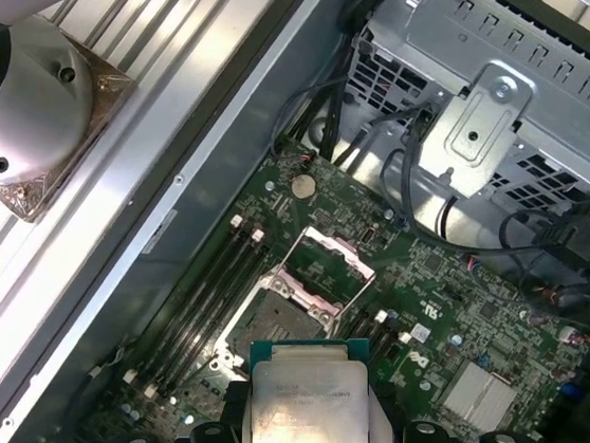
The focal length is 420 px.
| Euclidean distance the spot at column 131, row 227 to the metal drive cage at column 491, row 116 | 228 millimeters |
| the metal drive cage at column 491, row 116 z-depth | 272 millimeters |
| sensor-to-cpu cover at column 331, row 266 distance | 342 millimeters |
| range to the spot at column 473, row 401 | 321 millimeters |
